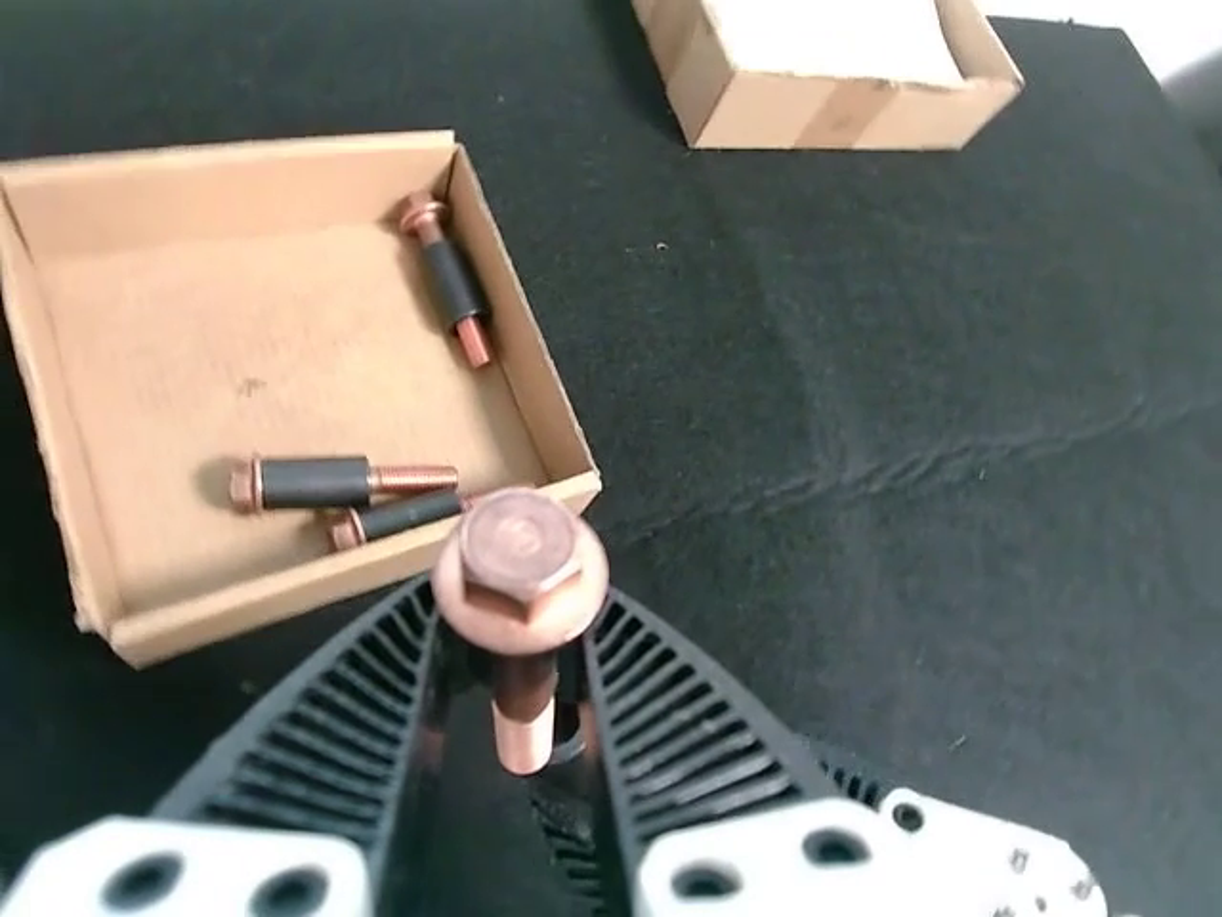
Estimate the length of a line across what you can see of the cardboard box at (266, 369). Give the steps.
Physical span ≈ 16.0 cm
Edges: (37, 423), (528, 309)
Apparent span = √((528 − 37)² + (423 − 309)²) = 504 px
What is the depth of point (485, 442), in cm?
32.8
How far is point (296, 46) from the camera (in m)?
0.413
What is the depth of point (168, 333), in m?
0.316
